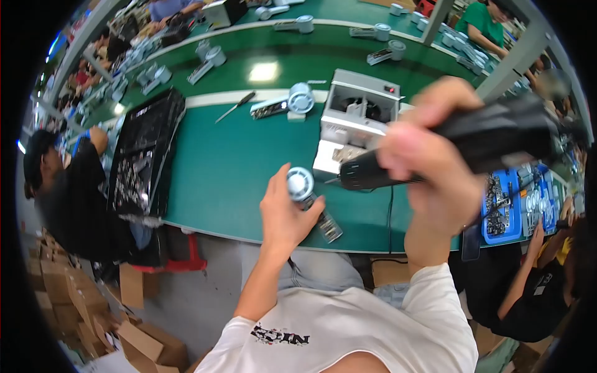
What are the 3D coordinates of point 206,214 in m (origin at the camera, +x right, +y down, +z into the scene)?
(-0.242, 0.060, 0.400)

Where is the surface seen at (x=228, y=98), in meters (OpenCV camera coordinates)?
(-0.232, -0.258, 0.467)

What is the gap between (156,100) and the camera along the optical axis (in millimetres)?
440

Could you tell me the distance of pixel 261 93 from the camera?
18.44 inches

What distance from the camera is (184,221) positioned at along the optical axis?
400 mm

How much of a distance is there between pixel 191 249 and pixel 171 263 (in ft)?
0.591

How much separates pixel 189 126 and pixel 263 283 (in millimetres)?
458

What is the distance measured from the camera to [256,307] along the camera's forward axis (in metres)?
0.324

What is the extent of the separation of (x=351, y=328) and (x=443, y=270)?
185mm

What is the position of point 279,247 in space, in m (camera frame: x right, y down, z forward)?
(-0.049, 0.097, 0.300)

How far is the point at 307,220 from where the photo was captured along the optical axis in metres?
0.313

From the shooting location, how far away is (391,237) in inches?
14.36

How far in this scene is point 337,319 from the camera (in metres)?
0.296

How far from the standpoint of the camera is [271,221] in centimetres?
30.1

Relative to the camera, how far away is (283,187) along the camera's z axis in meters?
0.312
